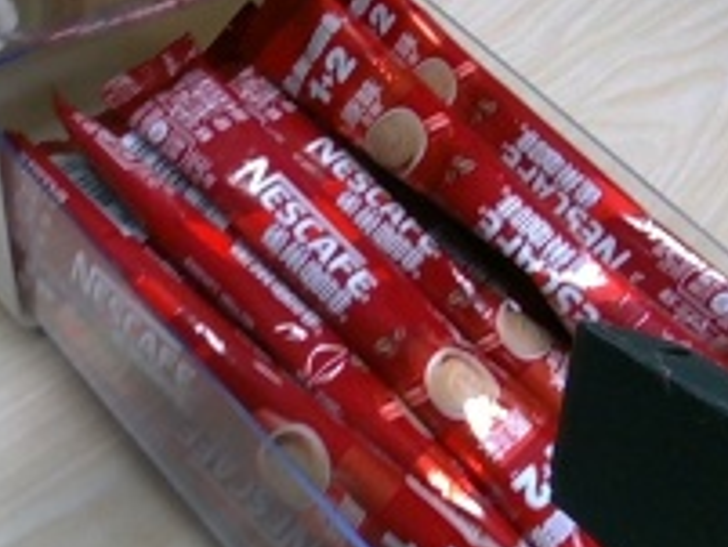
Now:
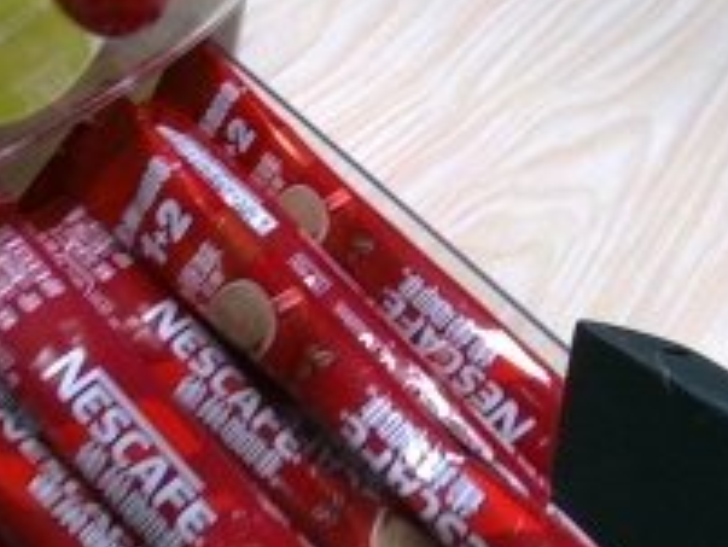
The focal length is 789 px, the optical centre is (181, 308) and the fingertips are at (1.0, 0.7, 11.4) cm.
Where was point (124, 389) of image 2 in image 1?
[300, 188]
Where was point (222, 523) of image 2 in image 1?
[382, 287]
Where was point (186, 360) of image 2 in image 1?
[344, 180]
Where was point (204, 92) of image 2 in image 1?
out of view
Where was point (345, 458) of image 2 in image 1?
[478, 254]
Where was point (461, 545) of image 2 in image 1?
[576, 313]
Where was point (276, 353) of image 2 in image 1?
[423, 169]
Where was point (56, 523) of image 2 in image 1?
[252, 277]
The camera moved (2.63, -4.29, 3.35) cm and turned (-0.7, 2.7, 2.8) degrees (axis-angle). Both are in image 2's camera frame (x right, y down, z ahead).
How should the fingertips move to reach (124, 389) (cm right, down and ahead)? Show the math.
Match in image 1: (300, 188)
Lens distortion: small
With the camera's turn undone = (300, 188) rotated by (0.7, -2.7, -2.8) degrees = (256, 174)
Disparity in y = 174 − 389 = -215 px
Pixels from centre = 174 − 308 = -134 px
Depth = (focal length × move down − pixels from centre × move ahead) / disparity = (789 × (-4.29) − (-134) × 3.35) / (-215) = (-3384.81 − (-448.9)) / (-215) = -2935.91 / (-215) = 13.7 cm
Right of the camera = (x − centre x) × depth / focal length = (124 − 181) × 13.7 / 789 = -1.0 cm
Down from the camera = (y − centre y) × depth / focal length = (389 − 308) × 13.7 / 789 = 1.4 cm
From the fingertips = (right, down, depth) − fingertips = (-1.0, 1.4, 13.7) − (1.0, 0.7, 11.4) = (-2.0, 0.7, 2.3) cm
Would closing now pinch that exact spot? no
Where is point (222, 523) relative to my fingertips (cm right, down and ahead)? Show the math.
Match in image 1: (382, 287)
Lens distortion: small
With the camera's turn undone = (382, 287) rotated by (0.7, -2.7, -2.8) degrees = (341, 269)
Disparity in y = 269 − 523 = -254 px
Pixels from centre = 269 − 308 = -39 px
Depth = (focal length × move down − pixels from centre × move ahead) / disparity = (789 × (-4.29) − (-39) × 3.35) / (-254) = (-3384.81 − (-130.65)) / (-254) = -3254.16 / (-254) = 12.8 cm
Right of the camera = (x − centre x) × depth / focal length = (222 − 181) × 12.8 / 789 = 0.7 cm
Down from the camera = (y − centre y) × depth / focal length = (523 − 308) × 12.8 / 789 = 3.5 cm
From the fingertips = (right, down, depth) − fingertips = (0.7, 3.5, 12.8) − (1.0, 0.7, 11.4) = (-0.3, 2.8, 1.4) cm
Would closing now pinch that exact spot? no
